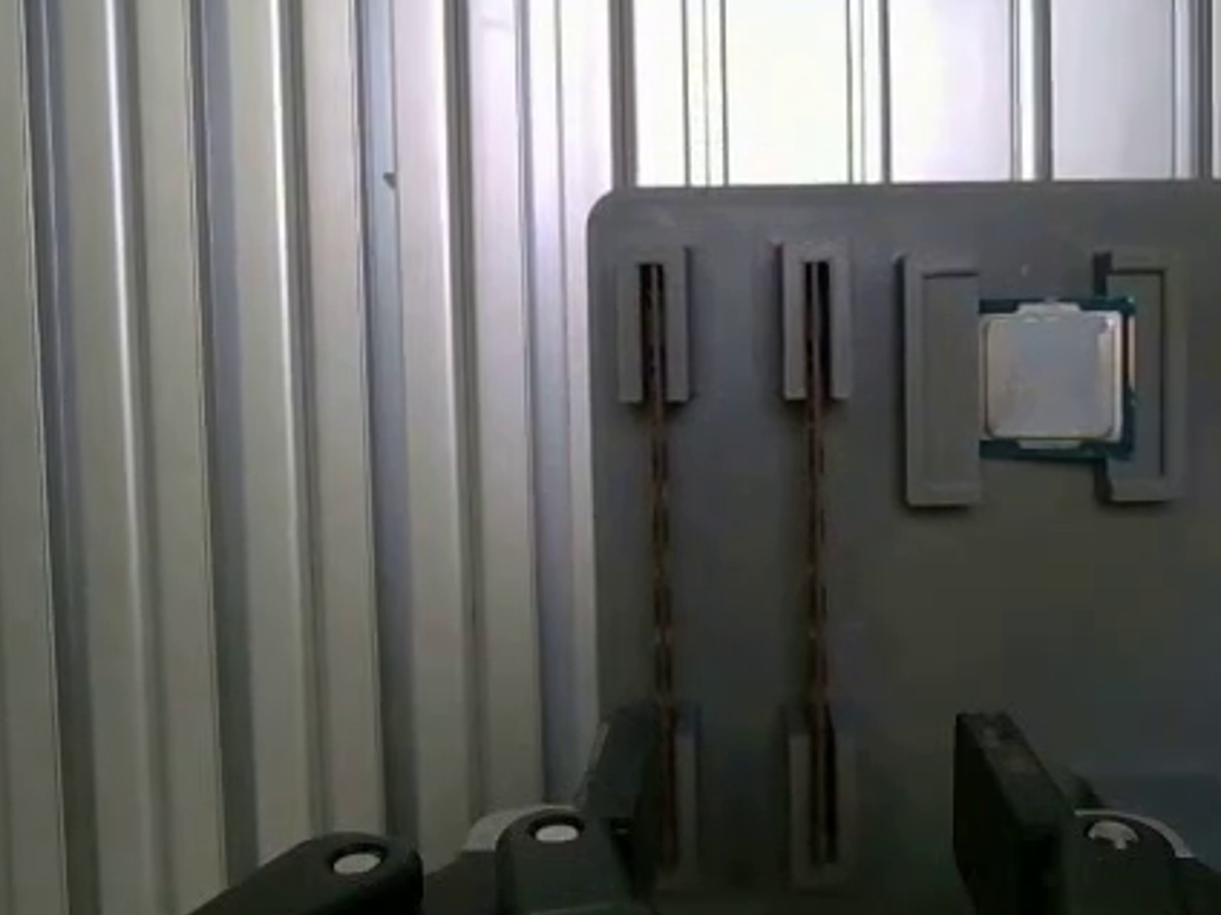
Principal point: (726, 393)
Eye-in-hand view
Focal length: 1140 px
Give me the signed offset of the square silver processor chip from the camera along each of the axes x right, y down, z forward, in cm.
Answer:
(7.5, 0.0, 26.0)
